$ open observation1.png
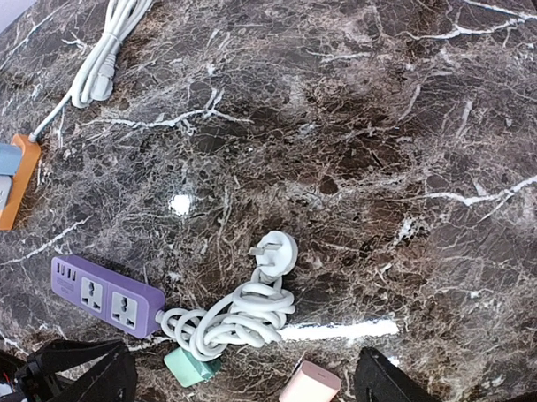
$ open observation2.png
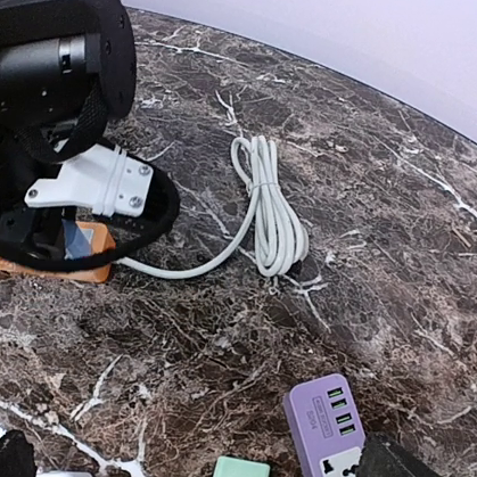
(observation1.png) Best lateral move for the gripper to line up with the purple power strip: left.
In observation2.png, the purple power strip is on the right.
